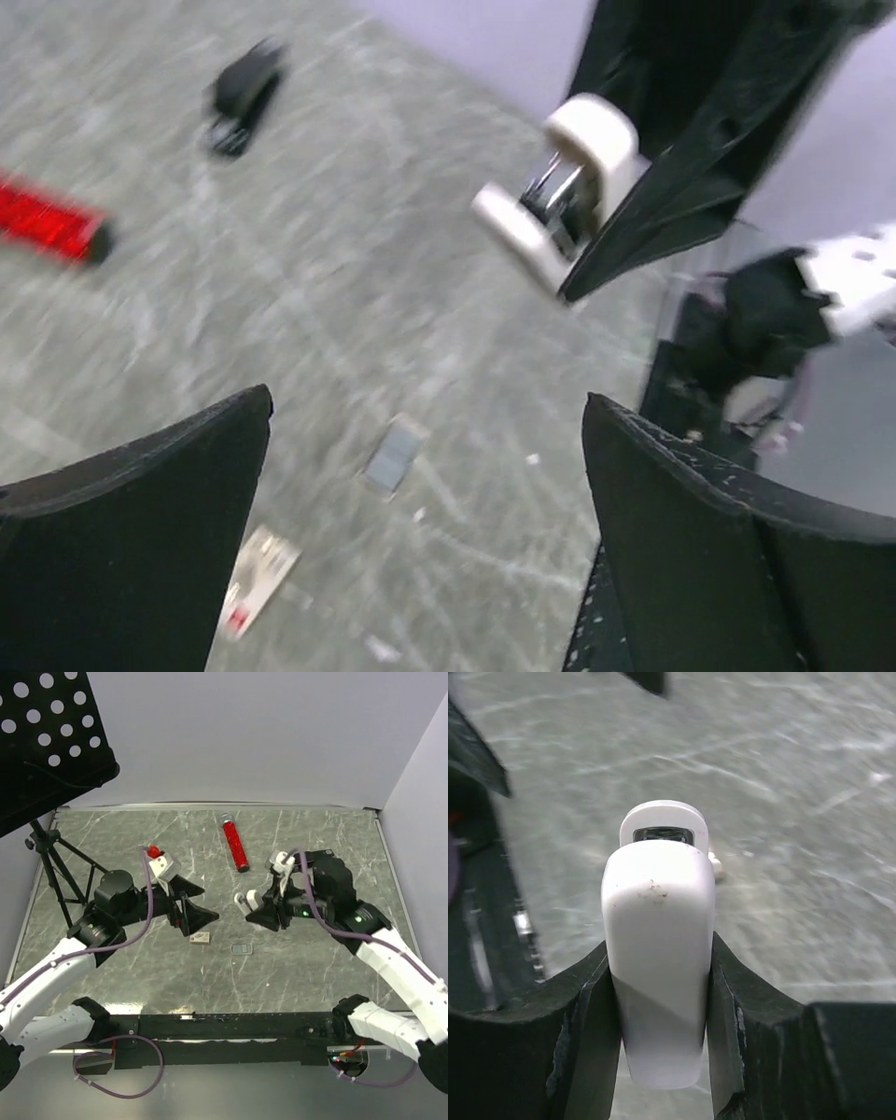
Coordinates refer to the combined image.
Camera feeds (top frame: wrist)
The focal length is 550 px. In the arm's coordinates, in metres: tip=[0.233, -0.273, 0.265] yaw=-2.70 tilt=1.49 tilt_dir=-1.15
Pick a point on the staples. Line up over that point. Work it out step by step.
Staples: pixel (261, 582)
Where the gripper would land: (318, 581)
Gap right in the picture ≈ -0.034 m
Gap up in the picture ≈ -0.007 m
Picture right, in the arm's axes = (cos(yaw), sin(yaw)) = (cos(-2.70), sin(-2.70)) = (-0.904, -0.427)
Picture up, in the arm's axes = (-sin(yaw), cos(yaw)) = (0.427, -0.904)
Move = gap right * picture right + gap up * picture up = -0.034 * (-0.904, -0.427) + (-0.007) * (0.427, -0.904) = (0.028, 0.021) m
Target = tip + move = (0.233, -0.273) + (0.028, 0.021) = (0.261, -0.252) m
Length of the move = sqrt(0.028^2 + 0.021^2) = 0.035 m
Already lined up (within 0.02 m)? 0.035 >= 0.02, so no
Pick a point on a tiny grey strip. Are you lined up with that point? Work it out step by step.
Tiny grey strip: pixel (394, 453)
Where the gripper would land: (318, 581)
Gap right in the picture ≈ 0.042 m
Gap up in the picture ≈ 0.091 m
Picture right, in the arm's axes = (cos(yaw), sin(yaw)) = (cos(-2.70), sin(-2.70)) = (-0.904, -0.427)
Picture up, in the arm's axes = (-sin(yaw), cos(yaw)) = (0.427, -0.904)
Move = gap right * picture right + gap up * picture up = 0.042 * (-0.904, -0.427) + 0.091 * (0.427, -0.904) = (0.001, -0.100) m
Target = tip + move = (0.233, -0.273) + (0.001, -0.100) = (0.234, -0.373) m
Length of the move = sqrt(0.001^2 + (-0.100)^2) = 0.100 m
Lined up (within 0.02 m)? 0.100 >= 0.02, so no
